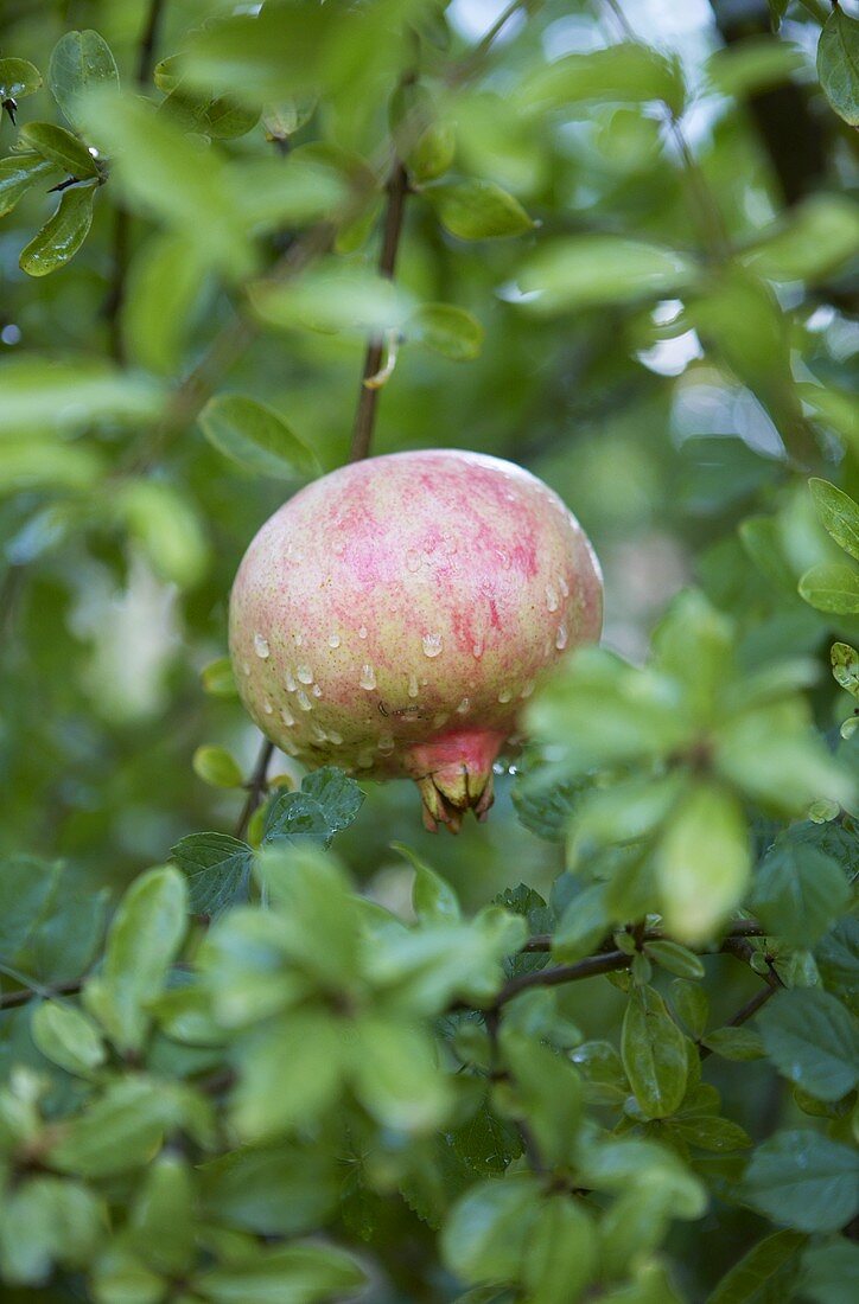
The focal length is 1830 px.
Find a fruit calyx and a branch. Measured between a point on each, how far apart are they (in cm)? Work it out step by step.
Fruit calyx: pixel (455, 777), depth ≈ 40.7 cm
Branch: pixel (377, 342), depth ≈ 44.1 cm
Difference in the image plane ≈ 10.4 cm
Depth difference = 44.1 − 40.7 = 3.4 cm
Straight-line distance = √(difference in the image plane² + depth difference²) = √(10.4² + 3.4²) = 10.9 cm
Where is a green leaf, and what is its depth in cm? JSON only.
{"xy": [139, 954], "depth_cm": 31.3}
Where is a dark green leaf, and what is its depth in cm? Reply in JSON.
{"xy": [653, 1054], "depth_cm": 35.5}
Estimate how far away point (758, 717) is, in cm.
28.1
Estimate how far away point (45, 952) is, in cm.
34.4
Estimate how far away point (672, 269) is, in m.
0.31
